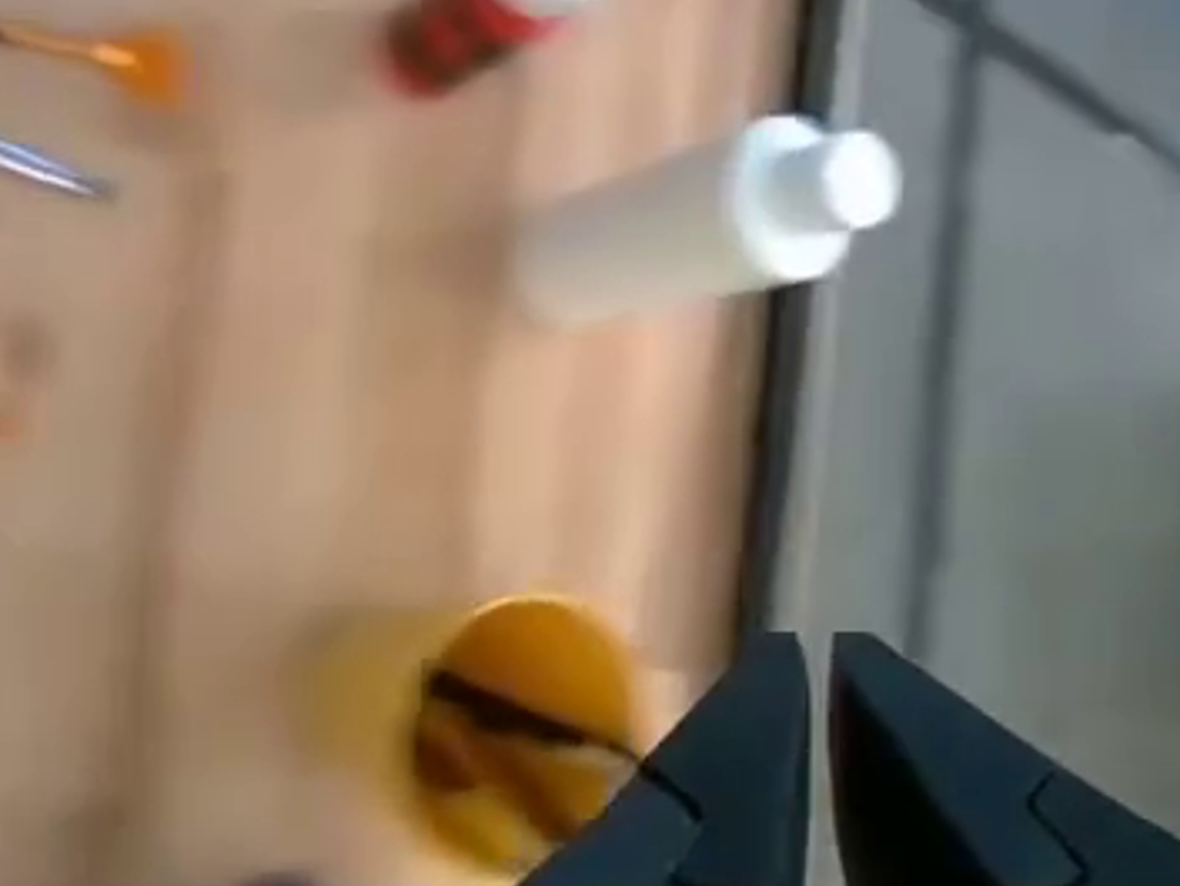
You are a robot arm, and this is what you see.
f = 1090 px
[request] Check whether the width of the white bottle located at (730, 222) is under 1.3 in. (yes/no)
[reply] No
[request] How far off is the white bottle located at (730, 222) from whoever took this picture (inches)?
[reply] 12.5 in
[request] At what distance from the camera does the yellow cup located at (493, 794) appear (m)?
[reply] 0.323 m
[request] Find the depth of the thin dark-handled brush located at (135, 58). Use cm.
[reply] 33.1 cm
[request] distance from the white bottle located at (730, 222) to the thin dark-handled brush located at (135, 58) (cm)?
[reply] 19.1 cm
